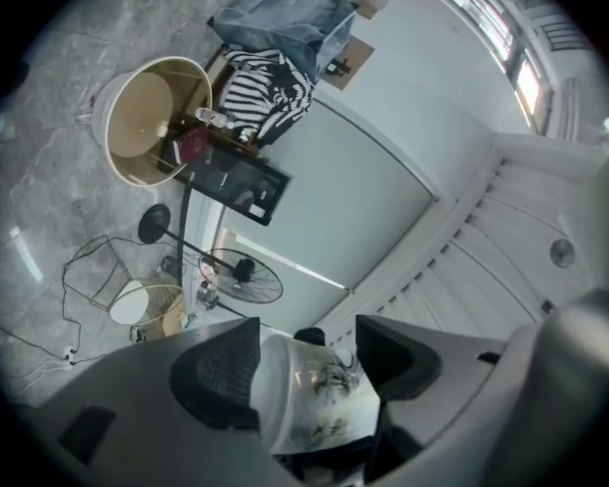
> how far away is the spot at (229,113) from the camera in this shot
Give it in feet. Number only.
2.6
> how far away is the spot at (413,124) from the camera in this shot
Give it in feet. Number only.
3.3
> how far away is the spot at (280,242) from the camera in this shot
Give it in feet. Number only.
6.2
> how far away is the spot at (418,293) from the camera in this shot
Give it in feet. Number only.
5.1
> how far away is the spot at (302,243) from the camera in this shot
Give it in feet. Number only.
6.2
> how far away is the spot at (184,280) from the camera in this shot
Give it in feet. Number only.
6.8
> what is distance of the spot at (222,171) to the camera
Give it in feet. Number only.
3.1
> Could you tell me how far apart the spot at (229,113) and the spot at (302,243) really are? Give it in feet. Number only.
4.9
